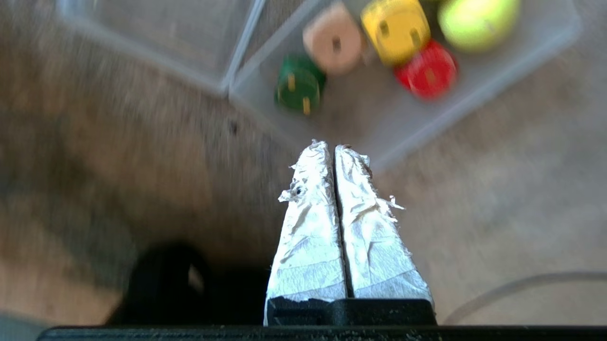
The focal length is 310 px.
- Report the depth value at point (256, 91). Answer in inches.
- Around 15.0 in
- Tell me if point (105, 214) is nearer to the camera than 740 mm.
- Yes
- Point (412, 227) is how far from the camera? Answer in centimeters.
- Around 50.6 cm
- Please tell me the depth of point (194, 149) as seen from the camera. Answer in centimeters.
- Around 43.1 cm
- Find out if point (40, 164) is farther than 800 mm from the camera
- No
